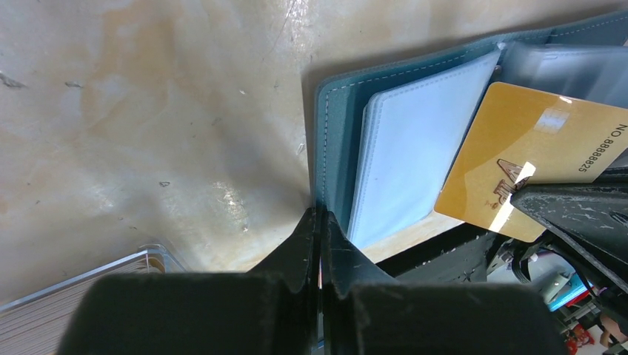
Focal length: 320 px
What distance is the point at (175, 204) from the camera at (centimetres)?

11.4cm.

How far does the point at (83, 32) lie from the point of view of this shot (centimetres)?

7.0cm.

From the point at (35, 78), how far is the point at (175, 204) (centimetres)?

5.4cm.

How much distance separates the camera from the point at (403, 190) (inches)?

5.9in.

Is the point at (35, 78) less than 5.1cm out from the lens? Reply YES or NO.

NO.

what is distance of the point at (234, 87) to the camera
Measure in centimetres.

9.3cm.

